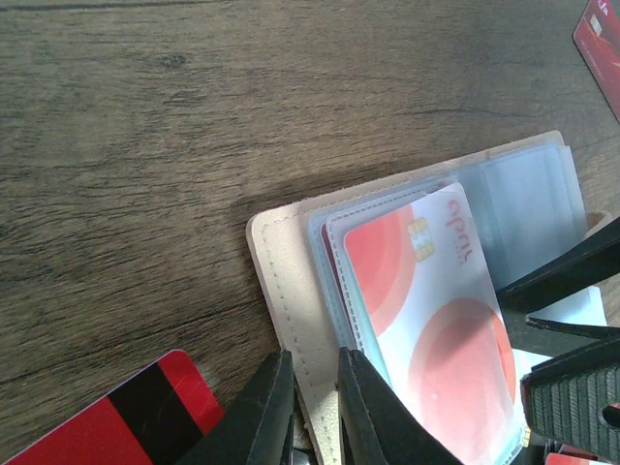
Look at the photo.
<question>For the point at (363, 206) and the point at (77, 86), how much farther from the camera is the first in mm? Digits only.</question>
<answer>27</answer>
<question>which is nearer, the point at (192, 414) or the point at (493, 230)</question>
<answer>point at (192, 414)</answer>
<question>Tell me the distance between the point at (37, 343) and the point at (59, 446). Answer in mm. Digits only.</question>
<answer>20</answer>
